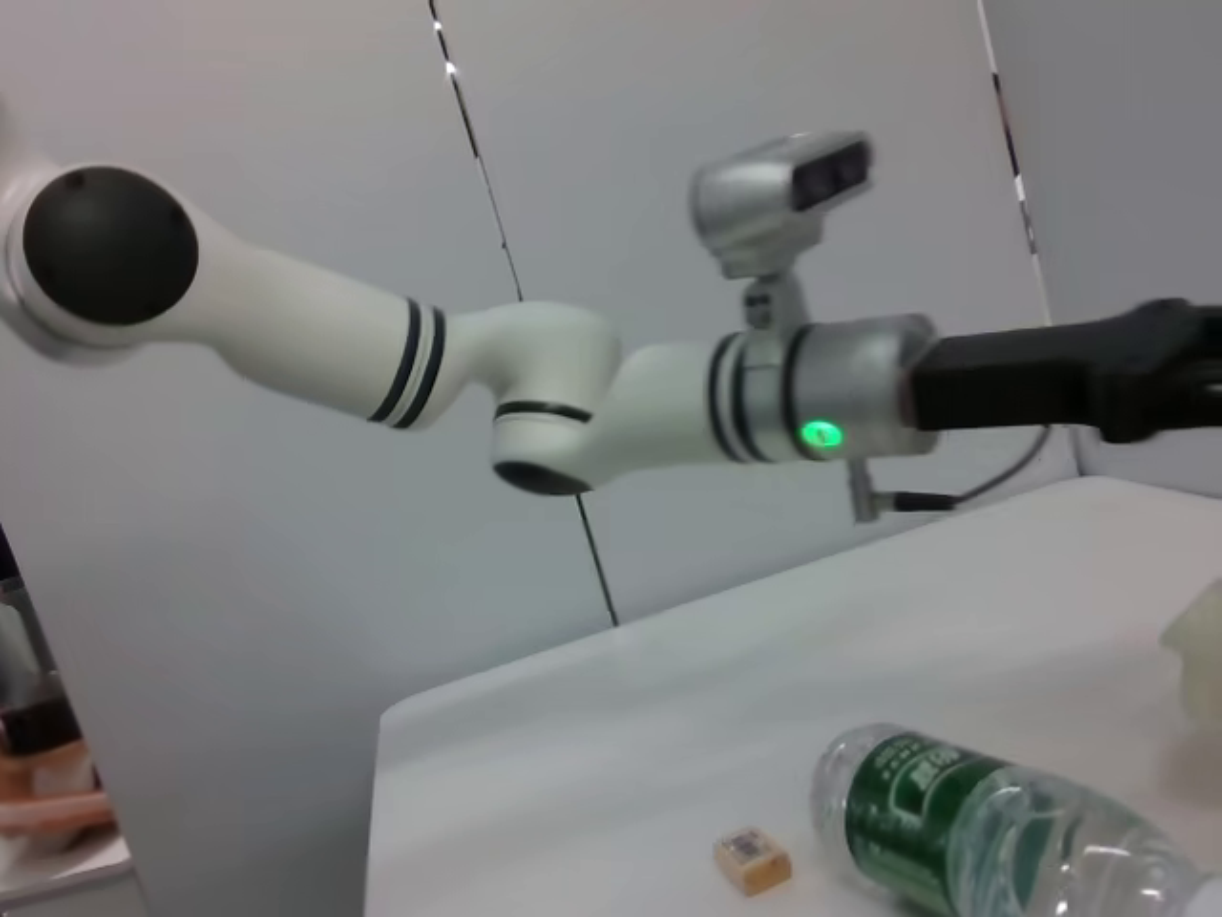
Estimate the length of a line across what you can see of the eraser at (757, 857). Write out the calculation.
Physical size ≈ 2.7 cm
Endpoints: (724, 874), (780, 846)
Size in the image = sqrt((780 - 724)^2 + (874 - 846)^2) = 63 px
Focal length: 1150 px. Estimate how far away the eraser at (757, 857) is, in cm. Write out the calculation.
Depth = focal length * physical size / size in the image = 1150 * 2.7 / 63 = 49.3 cm
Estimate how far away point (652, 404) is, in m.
0.545
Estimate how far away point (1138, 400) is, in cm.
43.1
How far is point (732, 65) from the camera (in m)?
0.861
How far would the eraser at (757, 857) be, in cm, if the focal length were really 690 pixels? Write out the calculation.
Depth = focal length * physical size / size in the image = 690 * 2.7 / 63 = 29.6 cm
